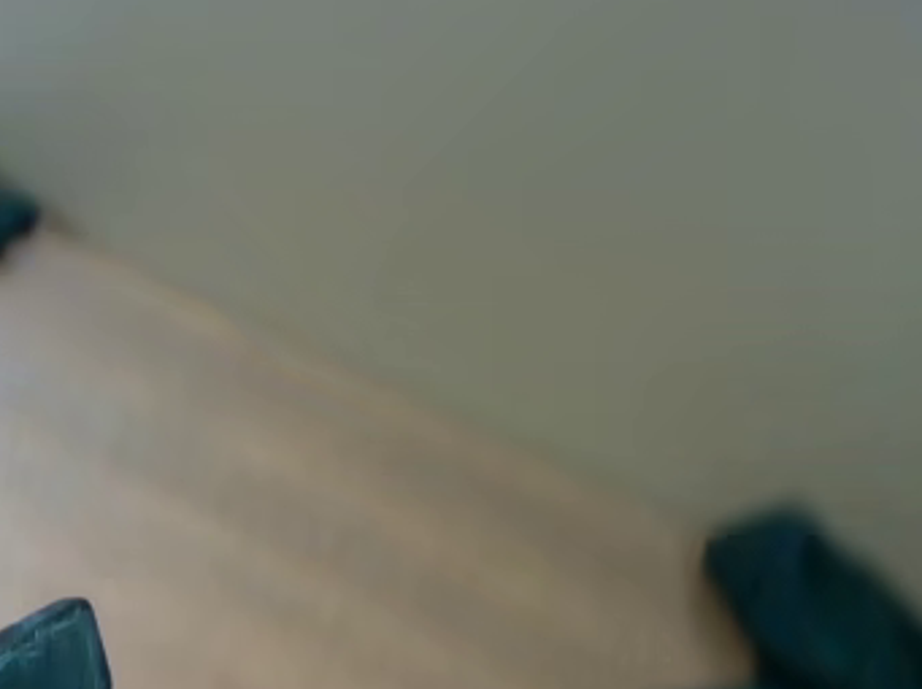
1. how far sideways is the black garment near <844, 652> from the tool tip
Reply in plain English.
The horizontal offset in the image from the tool tip to the black garment near <844, 652> is 16.0 centimetres right.
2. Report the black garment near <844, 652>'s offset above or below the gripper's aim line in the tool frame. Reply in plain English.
In gripper coordinates, the vertical correction needed to align with the black garment near <844, 652> is 28.6 centimetres down.
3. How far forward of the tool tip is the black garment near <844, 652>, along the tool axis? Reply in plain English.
Only counting the approach direction, the black garment near <844, 652> is forward of the fingertip plane by 28.7 centimetres.
